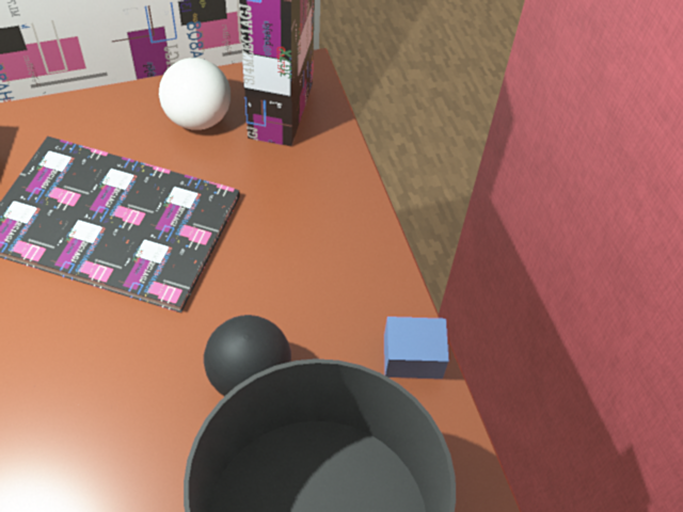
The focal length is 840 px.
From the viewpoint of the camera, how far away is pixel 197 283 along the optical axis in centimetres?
71.7

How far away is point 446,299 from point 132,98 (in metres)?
0.748

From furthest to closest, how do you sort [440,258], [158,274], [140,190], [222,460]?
[440,258]
[140,190]
[158,274]
[222,460]

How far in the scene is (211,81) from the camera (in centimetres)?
77.2

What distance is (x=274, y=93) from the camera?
75.6 centimetres

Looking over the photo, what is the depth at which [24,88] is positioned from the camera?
3.984 ft

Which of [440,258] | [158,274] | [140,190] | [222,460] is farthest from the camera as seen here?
[440,258]

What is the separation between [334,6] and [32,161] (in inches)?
61.03

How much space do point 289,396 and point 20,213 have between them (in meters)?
0.309

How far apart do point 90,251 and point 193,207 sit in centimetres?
9.7

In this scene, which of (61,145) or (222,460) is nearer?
(222,460)

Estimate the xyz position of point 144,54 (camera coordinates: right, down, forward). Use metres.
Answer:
(-0.287, -0.293, 1.230)

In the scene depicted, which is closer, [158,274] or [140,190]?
[158,274]

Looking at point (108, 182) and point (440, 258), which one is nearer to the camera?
point (108, 182)

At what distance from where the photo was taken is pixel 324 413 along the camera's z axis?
635 millimetres

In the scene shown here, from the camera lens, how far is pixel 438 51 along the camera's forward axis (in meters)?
2.113

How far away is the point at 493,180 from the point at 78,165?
1.880ft

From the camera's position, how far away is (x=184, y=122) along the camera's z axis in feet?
2.569

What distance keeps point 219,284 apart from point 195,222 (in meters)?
0.063

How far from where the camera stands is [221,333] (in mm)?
622

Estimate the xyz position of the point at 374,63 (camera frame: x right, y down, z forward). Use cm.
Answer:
(8.0, -47.5, 207.7)

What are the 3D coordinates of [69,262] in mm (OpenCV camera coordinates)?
(-229, 6, 710)

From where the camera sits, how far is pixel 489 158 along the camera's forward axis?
113.0 centimetres
